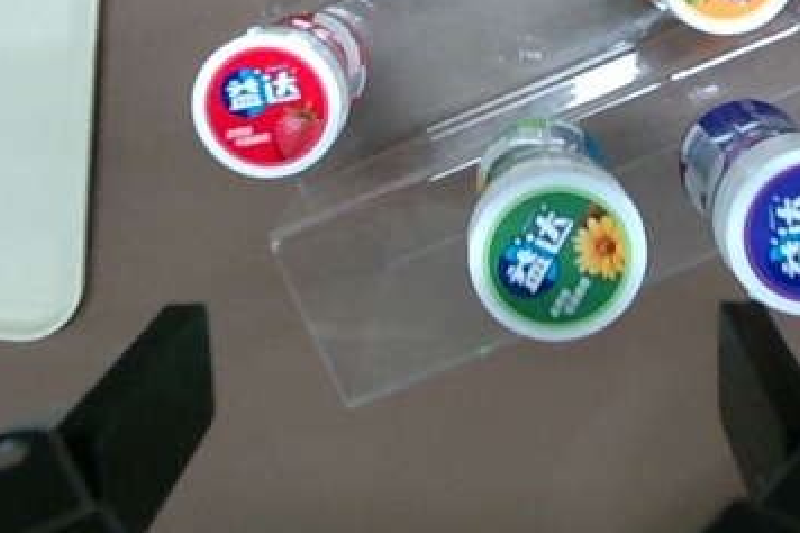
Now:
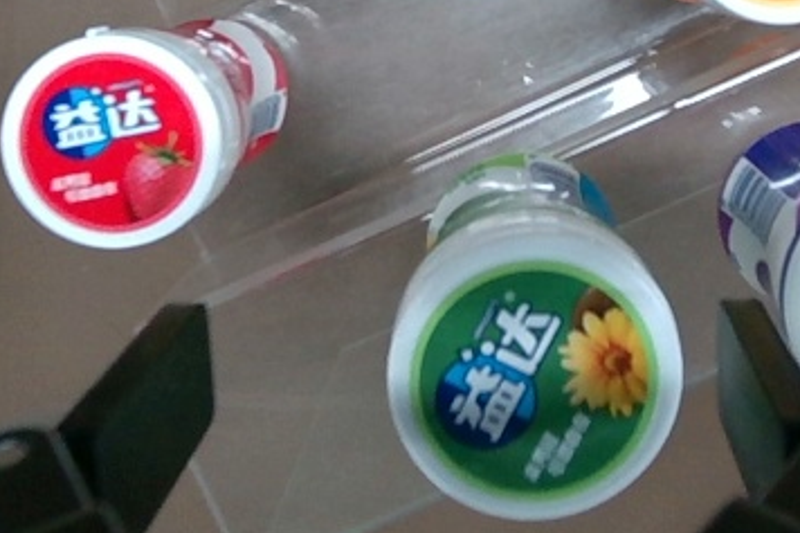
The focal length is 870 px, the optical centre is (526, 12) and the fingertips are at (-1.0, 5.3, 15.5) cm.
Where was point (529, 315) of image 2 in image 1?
[555, 218]
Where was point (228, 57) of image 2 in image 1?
[330, 44]
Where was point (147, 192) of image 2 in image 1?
[290, 140]
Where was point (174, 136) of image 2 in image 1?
[309, 103]
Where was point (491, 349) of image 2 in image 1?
[532, 238]
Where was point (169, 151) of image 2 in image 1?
[306, 113]
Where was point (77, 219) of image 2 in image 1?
[243, 158]
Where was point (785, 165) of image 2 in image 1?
[723, 128]
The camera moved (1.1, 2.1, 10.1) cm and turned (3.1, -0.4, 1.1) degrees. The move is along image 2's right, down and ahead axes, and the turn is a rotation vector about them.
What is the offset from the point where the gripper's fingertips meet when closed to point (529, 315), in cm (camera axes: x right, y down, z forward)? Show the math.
In image 1: (555, 218)
Lens distortion: small
With the camera's turn undone = (555, 218) rotated by (-3.1, 0.4, -1.1) degrees = (566, 268)
Disparity in y = 268 - 315 = -47 px
Pixels from centre = 268 - 12 = 256 px
Depth = (focal length × move down - pixels from centre × move ahead) / disparity = (870 × 2.1 - 256 × 10.1) / (-47) = (1827 - 2585.6) / (-47) = -758.6 / (-47) = 16.1 cm
Right of the camera = (x - centre x) × depth / focal length = (529 - 526) × 16.1 / 870 = 0.1 cm
Down from the camera = (y - centre y) × depth / focal length = (315 - 12) × 16.1 / 870 = 5.6 cm
From the fingertips = (right, down, depth) - fingertips = (0.1, 5.6, 16.1) - (-1.0, 5.3, 15.5) = (1.1, 0.3, 0.6) cm
Is that point where the fingertips would close? maybe
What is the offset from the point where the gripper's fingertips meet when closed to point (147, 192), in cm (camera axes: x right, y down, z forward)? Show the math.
In image 1: (290, 140)
Lens distortion: small
With the camera's turn undone = (290, 140) rotated by (-3.1, 0.4, -1.1) degrees = (297, 193)
Disparity in x = 297 - 147 = 150 px
Pixels from centre = 297 - 526 = -229 px
Depth = (focal length × move right - pixels from centre × move ahead) / disparity = (870 × 1.1 - (-229) × 10.1) / 150 = (957 - (-2312.9)) / 150 = 3269.9 / 150 = 21.8 cm
Right of the camera = (x - centre x) × depth / focal length = (147 - 526) × 21.8 / 870 = -9.5 cm
Down from the camera = (y - centre y) × depth / focal length = (192 - 12) × 21.8 / 870 = 4.5 cm
From the fingertips = (right, down, depth) - fingertips = (-9.5, 4.5, 21.8) - (-1.0, 5.3, 15.5) = (-8.5, -0.8, 6.3) cm
Is that point where the fingertips would close? no
